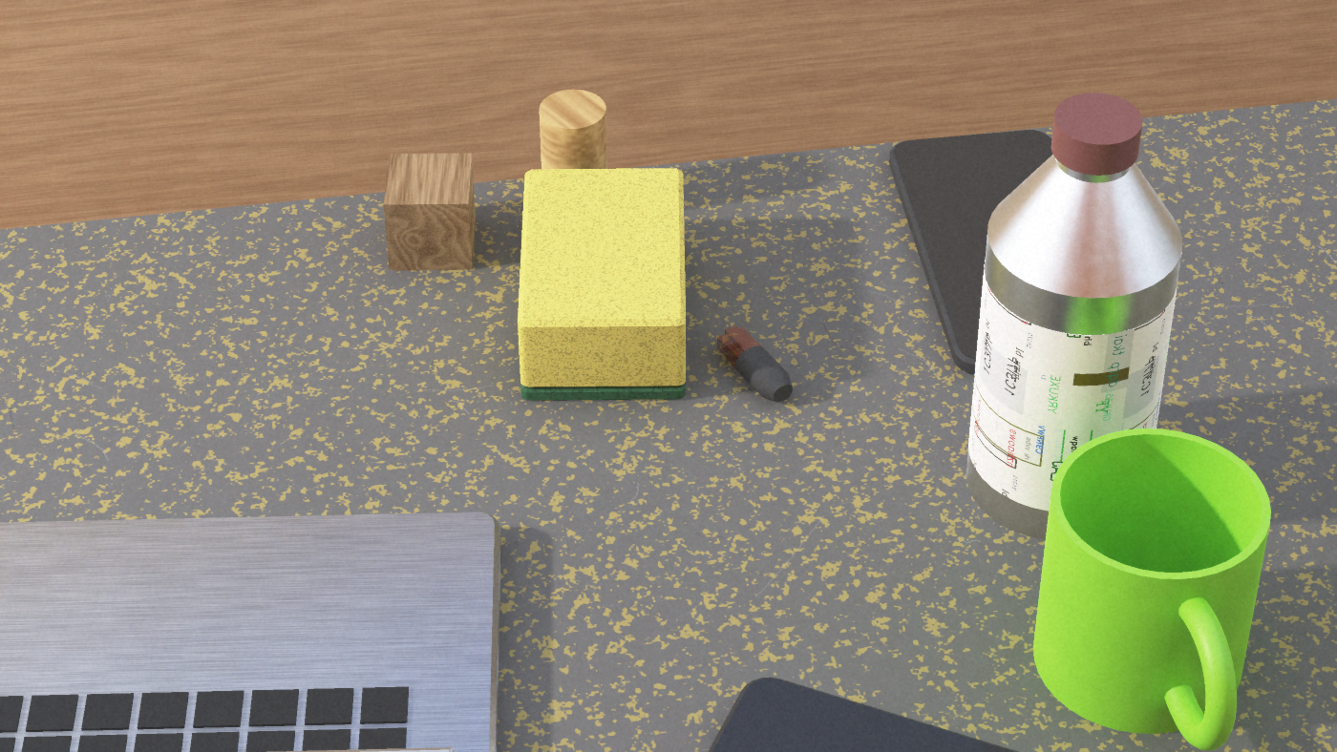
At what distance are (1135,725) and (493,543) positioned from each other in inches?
9.45

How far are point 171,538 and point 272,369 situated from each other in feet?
0.365

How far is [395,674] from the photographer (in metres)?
1.007

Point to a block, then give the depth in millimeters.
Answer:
[430, 211], 1174 millimeters

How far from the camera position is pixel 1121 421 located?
3.404 ft

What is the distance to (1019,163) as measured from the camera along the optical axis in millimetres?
1233

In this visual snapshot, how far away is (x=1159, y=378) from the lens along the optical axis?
1.043 meters

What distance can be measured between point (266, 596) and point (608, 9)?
2.113 feet

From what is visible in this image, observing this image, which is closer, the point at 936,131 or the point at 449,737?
the point at 449,737

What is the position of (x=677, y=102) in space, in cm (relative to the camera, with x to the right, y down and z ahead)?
(0.5, -15.6, 165.3)

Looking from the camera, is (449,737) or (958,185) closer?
(449,737)

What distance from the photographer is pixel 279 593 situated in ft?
3.403

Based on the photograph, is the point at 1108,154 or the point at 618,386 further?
the point at 618,386

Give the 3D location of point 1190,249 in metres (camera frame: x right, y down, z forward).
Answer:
(0.217, -0.053, 1.202)

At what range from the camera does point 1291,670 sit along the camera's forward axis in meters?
1.023

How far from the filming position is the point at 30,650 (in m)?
1.016

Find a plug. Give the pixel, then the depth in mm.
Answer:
(755,364), 1131 mm

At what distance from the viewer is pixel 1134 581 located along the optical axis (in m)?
0.955

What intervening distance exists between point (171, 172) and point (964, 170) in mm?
570
